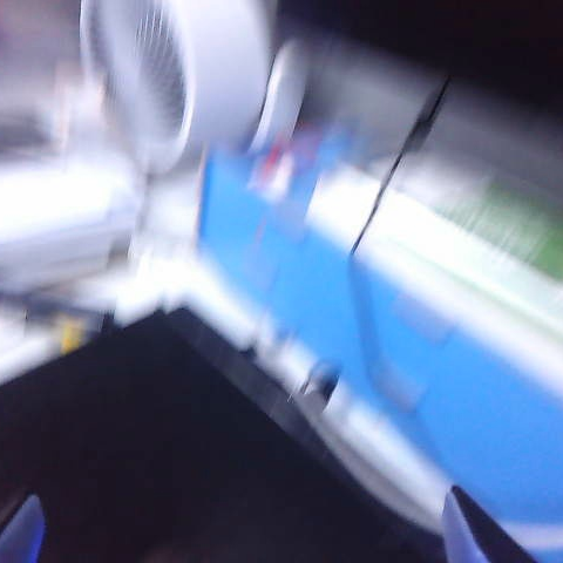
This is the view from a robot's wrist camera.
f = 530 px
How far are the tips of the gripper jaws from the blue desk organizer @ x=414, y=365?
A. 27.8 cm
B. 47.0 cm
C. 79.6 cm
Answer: A.
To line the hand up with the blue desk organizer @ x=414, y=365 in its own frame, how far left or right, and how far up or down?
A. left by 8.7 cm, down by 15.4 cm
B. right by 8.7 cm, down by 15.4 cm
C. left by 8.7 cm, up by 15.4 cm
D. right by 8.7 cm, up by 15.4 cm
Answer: B.
